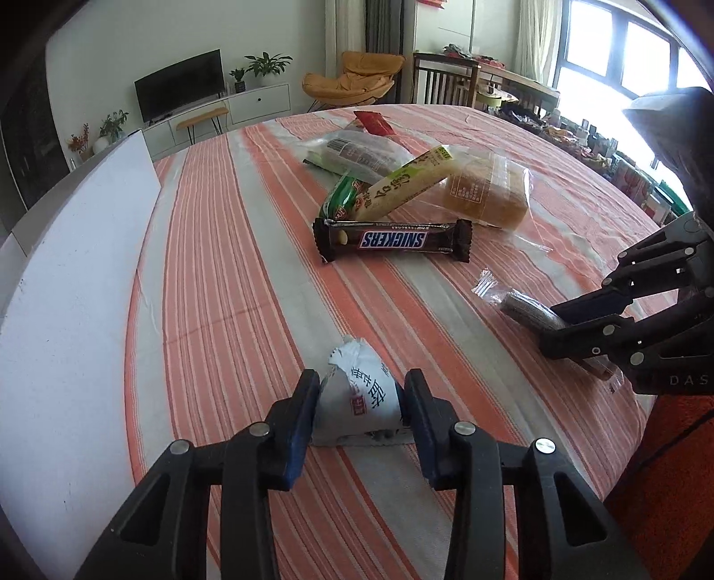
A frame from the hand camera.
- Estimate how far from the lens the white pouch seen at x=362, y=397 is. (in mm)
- Approximately 99 mm.
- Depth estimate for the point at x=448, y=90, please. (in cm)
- Approximately 158.6 cm.
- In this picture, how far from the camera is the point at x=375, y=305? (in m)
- Approximately 0.164 m.
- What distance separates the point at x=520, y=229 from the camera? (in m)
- Approximately 0.218 m.
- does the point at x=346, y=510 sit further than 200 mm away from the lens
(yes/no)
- No.
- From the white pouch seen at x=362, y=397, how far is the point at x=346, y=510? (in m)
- Approximately 0.055 m.
